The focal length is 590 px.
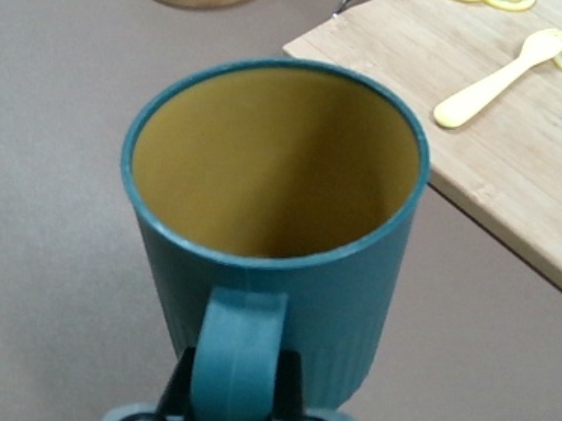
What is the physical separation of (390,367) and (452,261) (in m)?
0.082

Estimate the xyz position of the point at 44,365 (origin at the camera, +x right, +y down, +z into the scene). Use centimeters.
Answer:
(-12.6, 8.3, 31.4)

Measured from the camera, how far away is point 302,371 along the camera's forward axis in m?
0.158

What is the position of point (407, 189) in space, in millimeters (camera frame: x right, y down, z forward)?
(33, -6, 154)

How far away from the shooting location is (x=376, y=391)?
0.320 metres

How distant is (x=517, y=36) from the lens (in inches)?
18.45

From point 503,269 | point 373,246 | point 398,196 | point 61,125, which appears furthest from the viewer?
point 61,125

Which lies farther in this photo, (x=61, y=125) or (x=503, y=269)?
(x=61, y=125)

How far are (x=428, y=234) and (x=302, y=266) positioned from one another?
268mm

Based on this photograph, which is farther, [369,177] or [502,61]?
[502,61]

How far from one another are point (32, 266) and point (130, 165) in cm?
23.1

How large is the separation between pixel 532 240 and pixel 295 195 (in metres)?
0.224

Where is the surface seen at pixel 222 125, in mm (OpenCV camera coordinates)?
(-18, -26, 179)

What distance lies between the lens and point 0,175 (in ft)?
1.245

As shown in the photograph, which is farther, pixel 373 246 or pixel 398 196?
pixel 398 196

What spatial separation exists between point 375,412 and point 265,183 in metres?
0.174

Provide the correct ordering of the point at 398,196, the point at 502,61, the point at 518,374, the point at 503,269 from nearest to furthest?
the point at 398,196 < the point at 518,374 < the point at 503,269 < the point at 502,61

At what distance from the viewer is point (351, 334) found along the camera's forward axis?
0.501 ft

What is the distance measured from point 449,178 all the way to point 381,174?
0.229 m

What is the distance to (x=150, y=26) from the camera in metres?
0.470

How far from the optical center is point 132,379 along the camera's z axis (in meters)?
0.314

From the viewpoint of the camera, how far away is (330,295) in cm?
13.5

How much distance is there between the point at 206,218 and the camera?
0.634 feet
